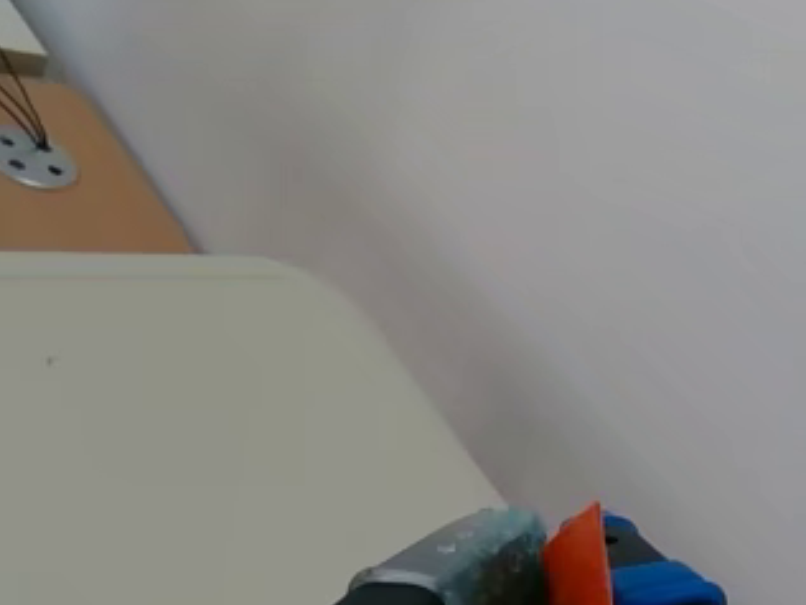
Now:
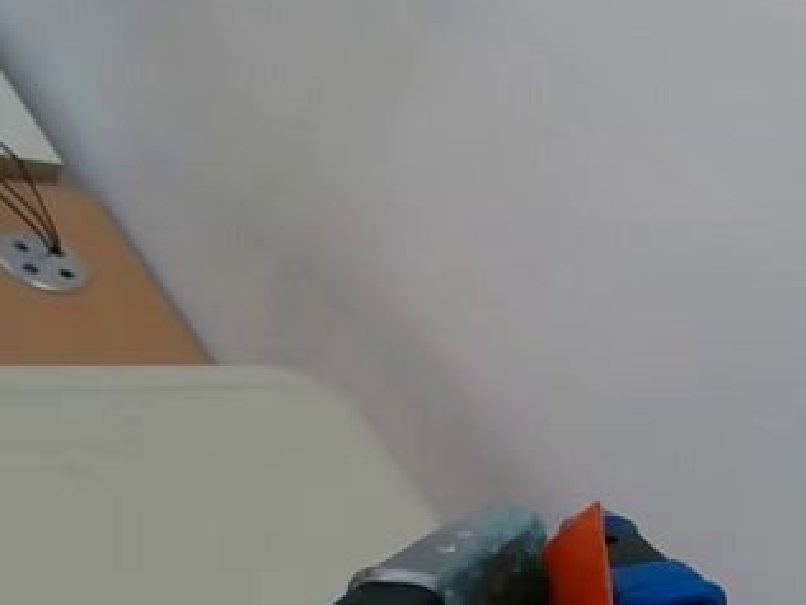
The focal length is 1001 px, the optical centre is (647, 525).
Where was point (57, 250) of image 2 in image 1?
[44, 146]
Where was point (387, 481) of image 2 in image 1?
[386, 378]
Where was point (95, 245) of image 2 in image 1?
[84, 141]
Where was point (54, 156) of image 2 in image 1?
[39, 47]
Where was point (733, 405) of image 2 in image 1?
[746, 298]
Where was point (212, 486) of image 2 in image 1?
[202, 379]
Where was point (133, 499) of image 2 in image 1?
[119, 390]
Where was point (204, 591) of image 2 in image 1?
[195, 485]
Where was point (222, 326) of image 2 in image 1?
[218, 226]
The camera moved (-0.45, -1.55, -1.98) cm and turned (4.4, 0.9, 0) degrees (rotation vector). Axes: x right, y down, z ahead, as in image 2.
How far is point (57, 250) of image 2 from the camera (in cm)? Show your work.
In image 1: (44, 146)
Lens distortion: too large to triangulate
Estimated depth: about 88.6 cm
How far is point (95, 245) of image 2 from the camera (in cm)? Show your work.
In image 1: (84, 141)
Lens distortion: too large to triangulate
Estimated depth: about 92.3 cm
